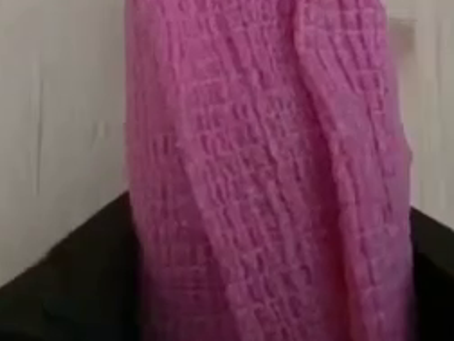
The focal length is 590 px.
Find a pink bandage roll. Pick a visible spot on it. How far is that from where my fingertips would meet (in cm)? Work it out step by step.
Where the fingertips would meet: pixel (246, 209), depth ≈ 11.0 cm
Pink bandage roll: pixel (260, 47), depth ≈ 7.6 cm
Ahead = object depth - fingertip depth = 7.6 - 11.0 = -3.4 cm
Right of the fingertips ≈ -0.1 cm
Down from the fingertips ≈ -2.7 cm
Total distance = √(ahead² + right² + down²) = √((-3.4)² + (-0.1)² + (-2.7)²) = 4.3 cm
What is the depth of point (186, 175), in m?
0.08
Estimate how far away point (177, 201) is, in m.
0.08
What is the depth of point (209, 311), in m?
0.08
